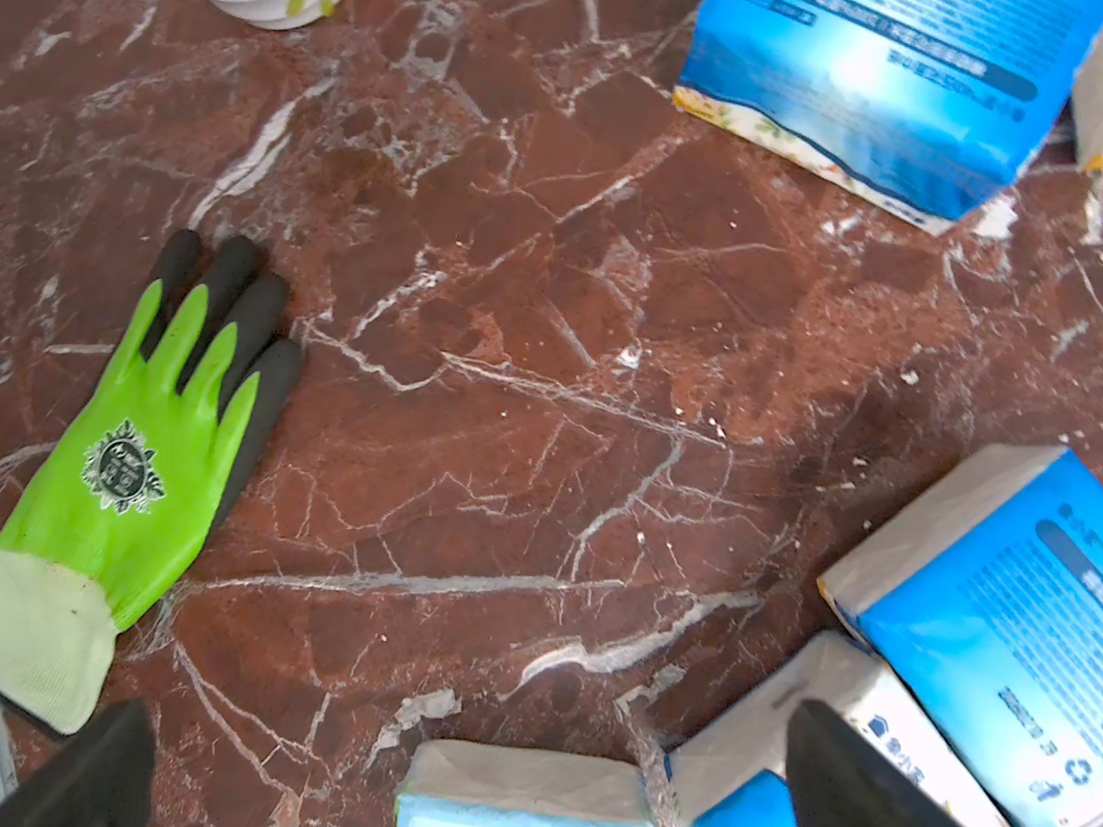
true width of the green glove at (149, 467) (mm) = 93
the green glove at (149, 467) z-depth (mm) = 339
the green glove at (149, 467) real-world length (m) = 0.229
